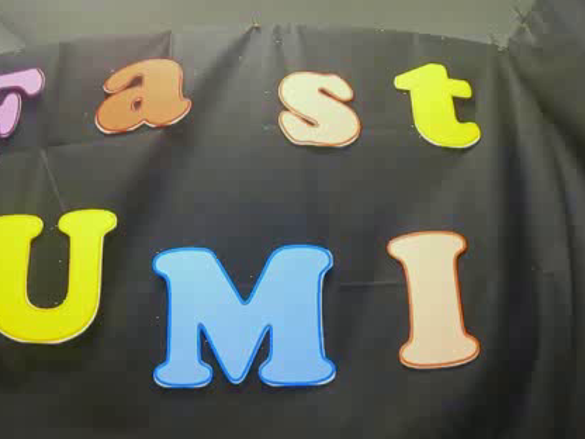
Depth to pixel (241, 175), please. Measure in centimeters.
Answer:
around 91.6 cm
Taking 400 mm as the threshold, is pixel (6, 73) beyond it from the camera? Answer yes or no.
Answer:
yes
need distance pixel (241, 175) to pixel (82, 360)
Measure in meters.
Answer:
around 0.518 m
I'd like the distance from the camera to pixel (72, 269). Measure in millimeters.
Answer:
around 817 mm
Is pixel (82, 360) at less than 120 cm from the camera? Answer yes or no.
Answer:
yes
